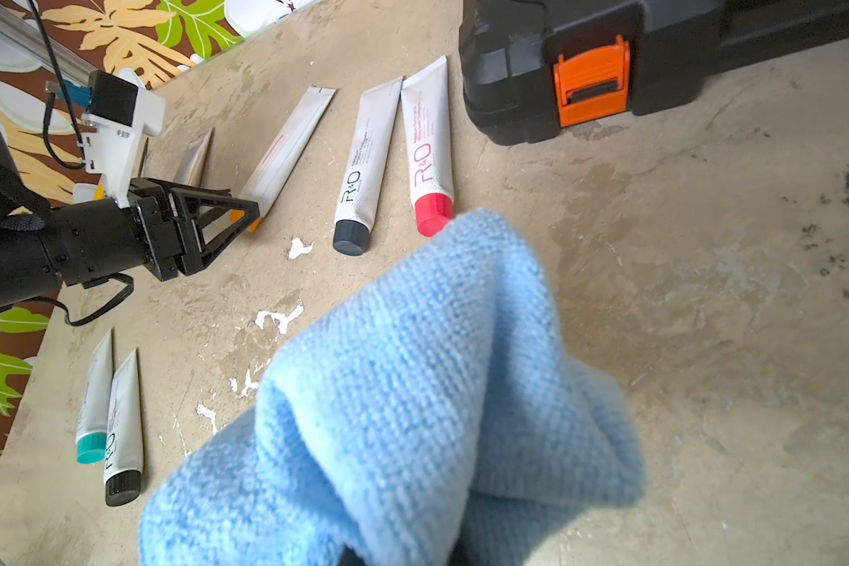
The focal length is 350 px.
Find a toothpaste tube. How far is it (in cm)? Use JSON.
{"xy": [378, 100], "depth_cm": 33.4}
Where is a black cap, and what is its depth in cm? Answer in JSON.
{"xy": [351, 237], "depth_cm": 28.0}
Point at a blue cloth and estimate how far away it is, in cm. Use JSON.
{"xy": [430, 427], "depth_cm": 6.4}
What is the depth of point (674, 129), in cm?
21.4
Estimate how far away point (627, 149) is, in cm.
22.4
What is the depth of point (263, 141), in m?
0.432
